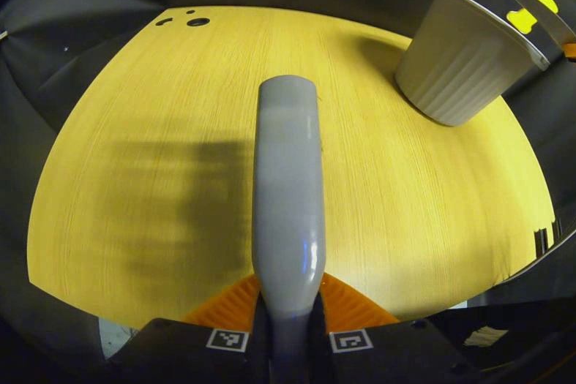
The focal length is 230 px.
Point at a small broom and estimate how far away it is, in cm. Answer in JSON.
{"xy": [288, 192], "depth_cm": 11.2}
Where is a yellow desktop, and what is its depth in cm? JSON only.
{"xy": [153, 148], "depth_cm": 25.4}
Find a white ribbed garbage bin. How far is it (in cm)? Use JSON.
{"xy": [460, 71], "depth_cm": 25.0}
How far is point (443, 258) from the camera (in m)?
0.24
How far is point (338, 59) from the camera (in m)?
0.41
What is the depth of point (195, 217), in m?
0.22
